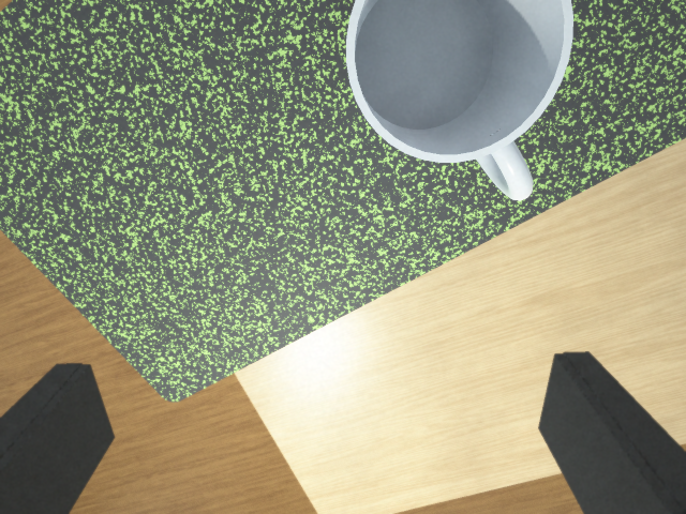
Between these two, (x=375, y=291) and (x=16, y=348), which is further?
(x=16, y=348)

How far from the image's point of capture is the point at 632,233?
262 millimetres

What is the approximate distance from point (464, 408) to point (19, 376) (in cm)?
137.4

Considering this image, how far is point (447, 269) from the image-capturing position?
275 mm

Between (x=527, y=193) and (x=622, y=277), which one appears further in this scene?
(x=622, y=277)

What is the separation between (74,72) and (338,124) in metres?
0.15

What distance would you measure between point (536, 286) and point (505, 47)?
5.84 inches

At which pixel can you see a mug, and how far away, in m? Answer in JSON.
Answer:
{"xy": [459, 77], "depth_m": 0.226}

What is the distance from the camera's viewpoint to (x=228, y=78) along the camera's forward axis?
0.23 m

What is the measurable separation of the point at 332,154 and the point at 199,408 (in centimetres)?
119.6

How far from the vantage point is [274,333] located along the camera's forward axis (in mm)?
296

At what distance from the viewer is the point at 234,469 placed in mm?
1345

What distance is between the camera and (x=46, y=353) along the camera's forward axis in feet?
3.90

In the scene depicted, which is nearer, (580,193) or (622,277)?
(580,193)

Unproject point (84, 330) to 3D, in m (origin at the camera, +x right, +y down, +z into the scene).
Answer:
(-0.697, 0.198, 1.155)

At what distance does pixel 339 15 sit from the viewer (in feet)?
0.72

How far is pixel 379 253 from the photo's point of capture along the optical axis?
0.886ft

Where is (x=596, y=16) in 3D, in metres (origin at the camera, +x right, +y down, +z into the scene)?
(0.128, -0.122, 0.217)
